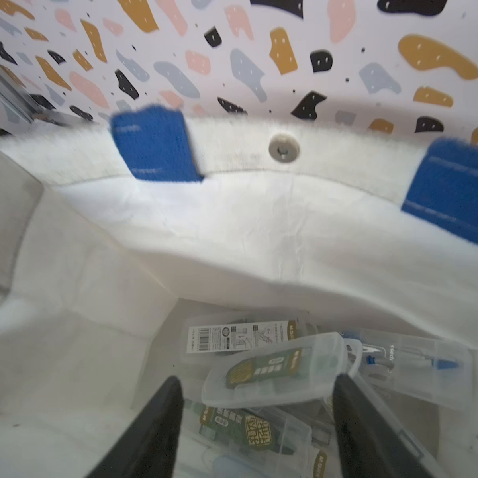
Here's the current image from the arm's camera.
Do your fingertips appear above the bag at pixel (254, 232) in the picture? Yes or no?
No.
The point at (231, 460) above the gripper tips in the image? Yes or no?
No.
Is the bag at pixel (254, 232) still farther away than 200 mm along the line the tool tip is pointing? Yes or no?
No.
